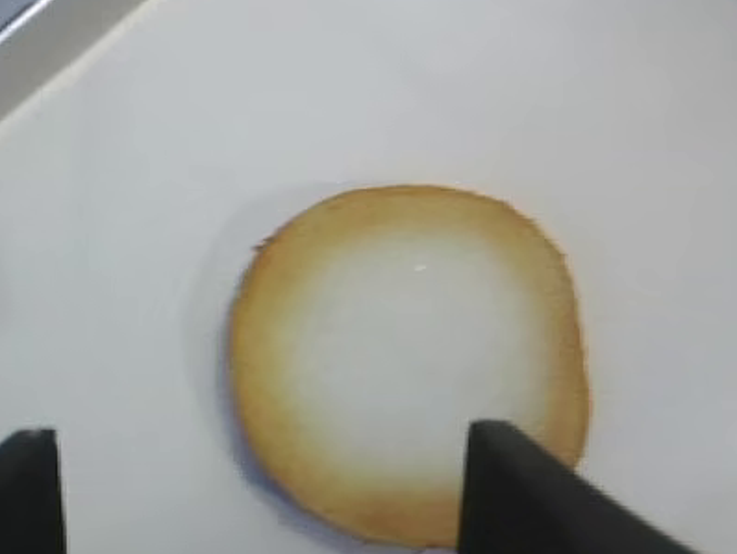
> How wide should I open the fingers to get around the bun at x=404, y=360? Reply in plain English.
A grasp on the bun at x=404, y=360 requires a jaw opening of about 9.2 cm.
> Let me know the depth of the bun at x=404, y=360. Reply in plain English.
The bun at x=404, y=360 lies at roughly 23.2 cm from the camera.
